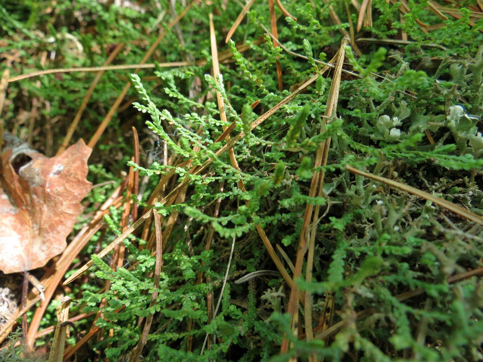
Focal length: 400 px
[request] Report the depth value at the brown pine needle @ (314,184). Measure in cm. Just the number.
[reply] 9.2
